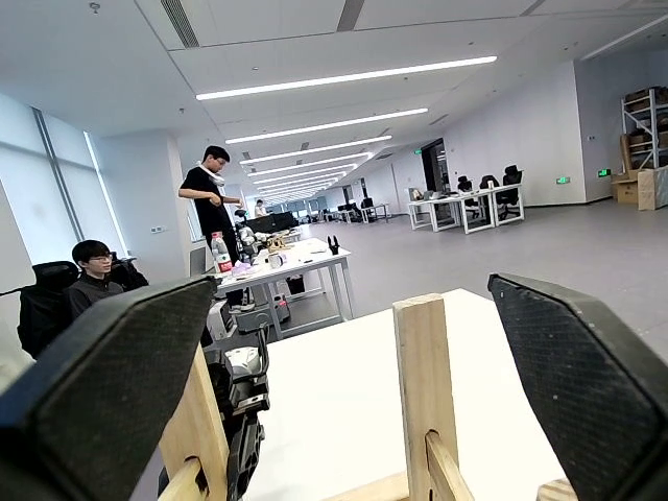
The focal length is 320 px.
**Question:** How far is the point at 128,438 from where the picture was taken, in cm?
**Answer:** 6.0 centimetres

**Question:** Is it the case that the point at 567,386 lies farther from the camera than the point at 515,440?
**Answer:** no

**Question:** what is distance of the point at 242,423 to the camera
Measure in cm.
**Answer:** 24.5 centimetres

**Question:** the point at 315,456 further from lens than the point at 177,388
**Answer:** yes

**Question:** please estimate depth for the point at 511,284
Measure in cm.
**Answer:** 8.7 centimetres

